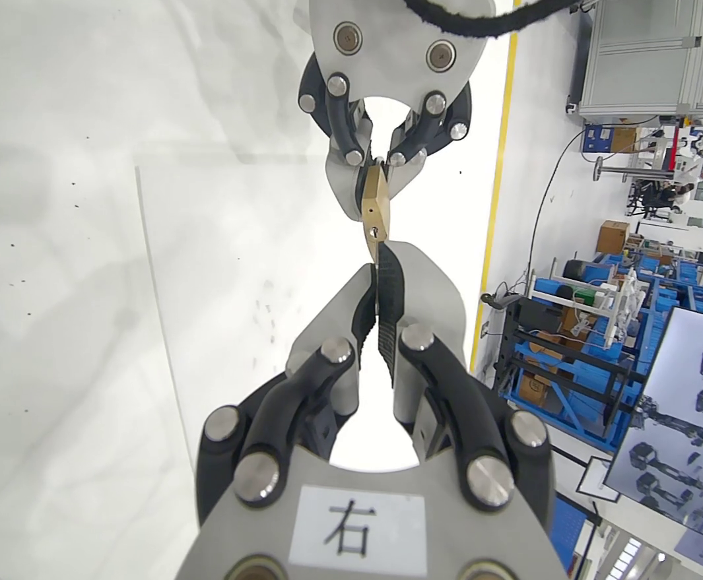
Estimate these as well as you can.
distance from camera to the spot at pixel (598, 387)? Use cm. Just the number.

234.4

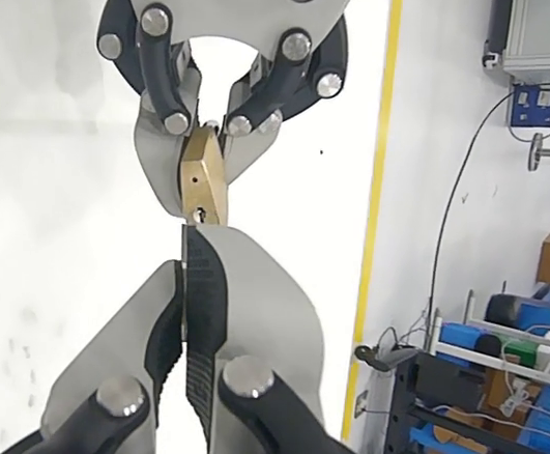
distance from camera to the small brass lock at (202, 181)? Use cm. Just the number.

17.3

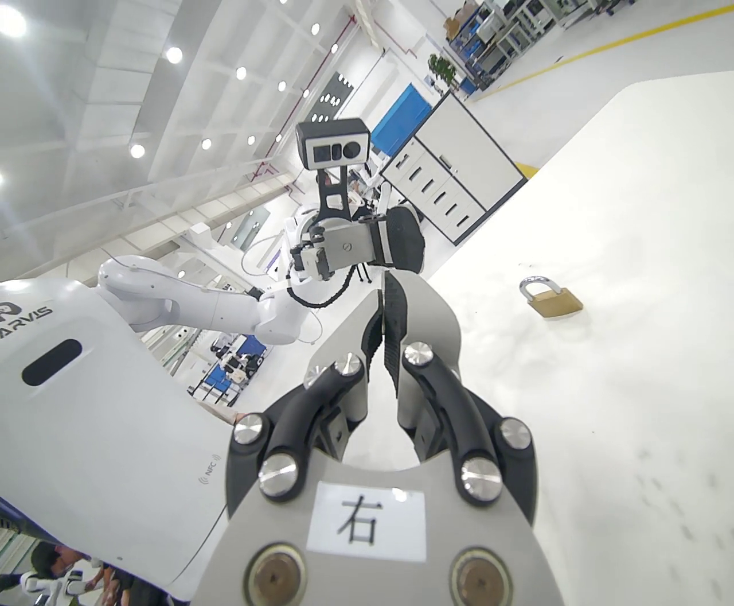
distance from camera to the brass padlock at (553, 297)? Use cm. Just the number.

29.0

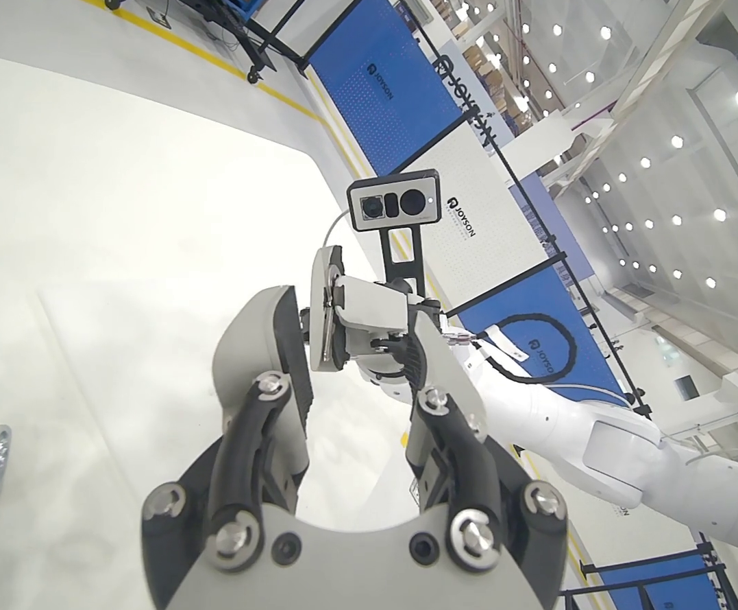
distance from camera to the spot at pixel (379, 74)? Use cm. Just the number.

307.4

